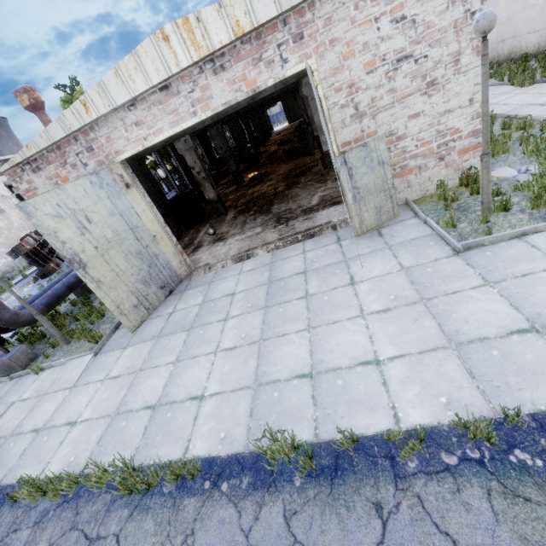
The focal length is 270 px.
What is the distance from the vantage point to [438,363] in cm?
364

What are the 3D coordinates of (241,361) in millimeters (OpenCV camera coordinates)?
(-599, 1653, 5109)

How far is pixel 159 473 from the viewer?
384 cm

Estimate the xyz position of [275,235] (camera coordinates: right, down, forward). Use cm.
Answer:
(7, -128, 923)

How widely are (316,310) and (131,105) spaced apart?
22.1ft

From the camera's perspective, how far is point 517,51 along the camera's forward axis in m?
17.2

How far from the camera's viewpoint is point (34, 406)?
6.60 meters

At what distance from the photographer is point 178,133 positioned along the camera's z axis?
1216 centimetres

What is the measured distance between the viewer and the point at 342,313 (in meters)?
5.09

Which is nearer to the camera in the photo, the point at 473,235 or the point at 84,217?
the point at 473,235

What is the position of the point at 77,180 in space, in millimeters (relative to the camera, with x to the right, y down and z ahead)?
(-4732, -2237, 6598)

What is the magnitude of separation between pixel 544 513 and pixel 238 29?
8.46m

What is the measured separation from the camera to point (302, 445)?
3.46 m

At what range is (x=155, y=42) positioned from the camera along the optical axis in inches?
234

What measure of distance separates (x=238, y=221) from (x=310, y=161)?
23.7 ft

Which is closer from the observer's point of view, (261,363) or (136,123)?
(261,363)

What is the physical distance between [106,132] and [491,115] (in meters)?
12.9

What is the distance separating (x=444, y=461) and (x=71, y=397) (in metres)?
7.36

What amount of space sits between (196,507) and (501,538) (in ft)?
10.2

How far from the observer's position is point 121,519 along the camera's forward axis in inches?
141

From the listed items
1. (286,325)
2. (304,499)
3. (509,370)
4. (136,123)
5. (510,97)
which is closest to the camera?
(304,499)

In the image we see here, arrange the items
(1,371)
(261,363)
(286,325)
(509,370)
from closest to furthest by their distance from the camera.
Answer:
1. (509,370)
2. (261,363)
3. (286,325)
4. (1,371)

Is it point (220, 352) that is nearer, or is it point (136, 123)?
point (220, 352)
